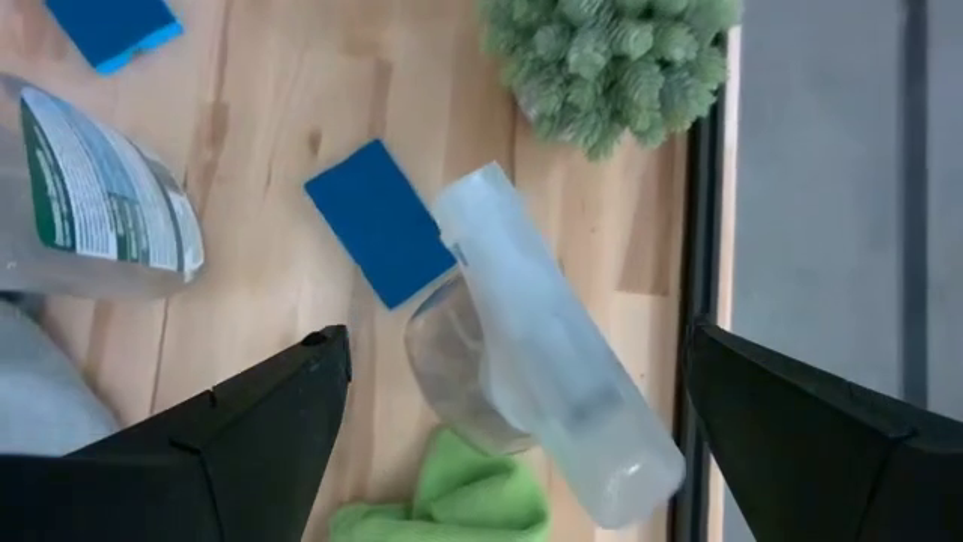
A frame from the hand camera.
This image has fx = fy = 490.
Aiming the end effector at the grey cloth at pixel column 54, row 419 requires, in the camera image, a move down.
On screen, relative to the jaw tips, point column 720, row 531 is lower.
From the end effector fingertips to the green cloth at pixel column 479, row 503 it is 227 millimetres.
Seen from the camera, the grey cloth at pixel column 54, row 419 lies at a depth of 299 millimetres.
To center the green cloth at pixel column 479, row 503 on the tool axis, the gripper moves 11 millimetres to the left and 184 millimetres down.
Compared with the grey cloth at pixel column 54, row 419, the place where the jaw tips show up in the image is higher.
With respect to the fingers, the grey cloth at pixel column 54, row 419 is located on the left.
